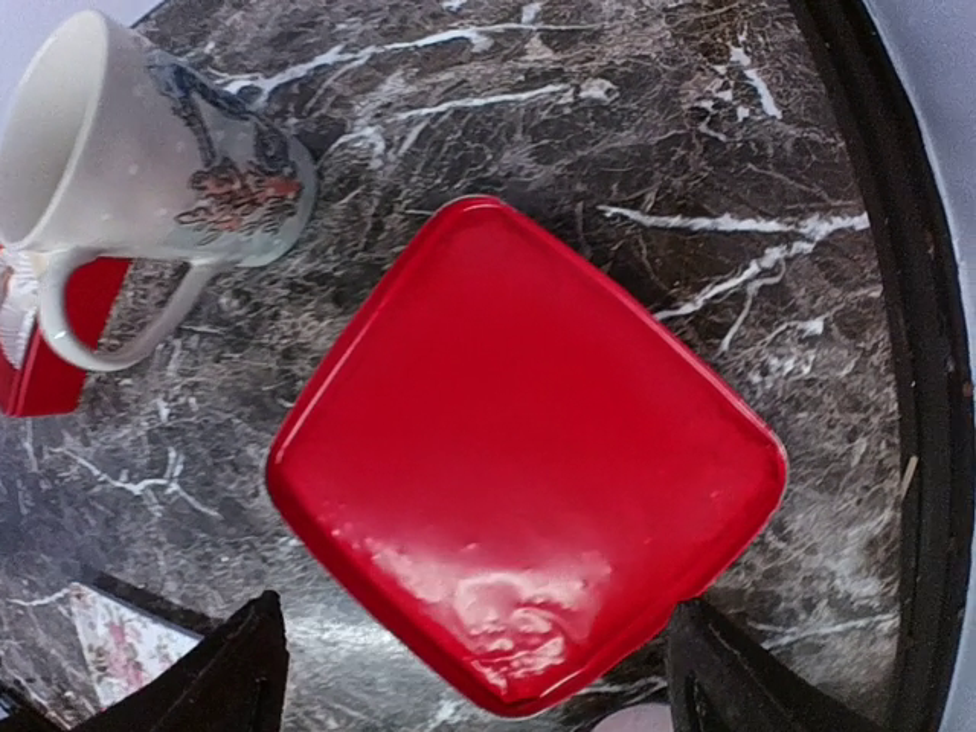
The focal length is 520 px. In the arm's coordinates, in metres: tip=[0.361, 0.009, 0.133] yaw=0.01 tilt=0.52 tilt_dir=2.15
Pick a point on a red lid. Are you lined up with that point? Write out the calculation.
Red lid: pixel (510, 461)
Where the gripper would land: (564, 487)
Offset right in the image ~ -0.024 m
Offset up in the image ~ 0.010 m
Image right, in the arm's axes = (cos(yaw), sin(yaw)) = (cos(0.01), sin(0.01)) = (1.000, 0.010)
Image up, in the arm's axes = (-sin(yaw), cos(yaw)) = (-0.010, 1.000)
Move = offset right * image right + offset up * image up = -0.024 * (1.000, 0.010) + 0.010 * (-0.010, 1.000) = (-0.024, 0.010) m
Target = tip + move = (0.361, 0.009) + (-0.024, 0.010) = (0.337, 0.019) m
Length of the move = sqrt((-0.024)**2 + 0.010**2) = 0.026 m
Lined up (within 0.02 m)? 0.026 >= 0.02, so no
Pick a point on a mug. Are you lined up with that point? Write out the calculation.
Mug: pixel (130, 159)
Where the gripper would land: (564, 487)
Offset right in the image ~ -0.120 m
Offset up in the image ~ 0.120 m
Image right, in the arm's axes = (cos(yaw), sin(yaw)) = (cos(0.01), sin(0.01)) = (1.000, 0.010)
Image up, in the arm's axes = (-sin(yaw), cos(yaw)) = (-0.010, 1.000)
Move = offset right * image right + offset up * image up = -0.120 * (1.000, 0.010) + 0.120 * (-0.010, 1.000) = (-0.121, 0.119) m
Target = tip + move = (0.361, 0.009) + (-0.121, 0.119) = (0.240, 0.128) m
Length of the move = sqrt((-0.121)**2 + 0.119**2) = 0.170 m
Lined up (within 0.02 m)? 0.170 >= 0.02, so no
